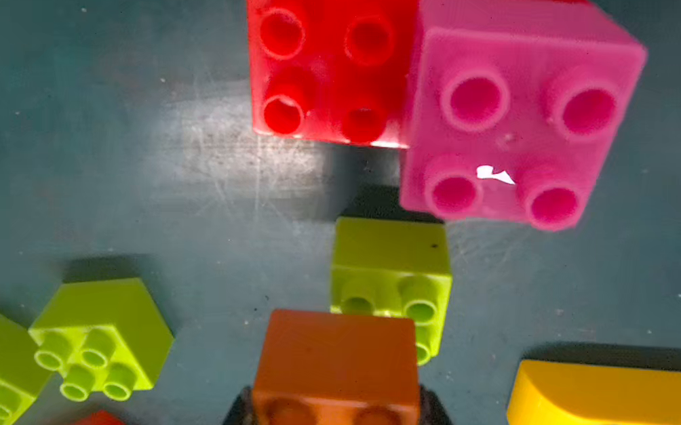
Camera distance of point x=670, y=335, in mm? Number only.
157

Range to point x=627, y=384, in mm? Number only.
161

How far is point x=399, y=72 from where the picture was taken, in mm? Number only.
90

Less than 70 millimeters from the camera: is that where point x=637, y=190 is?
Nope

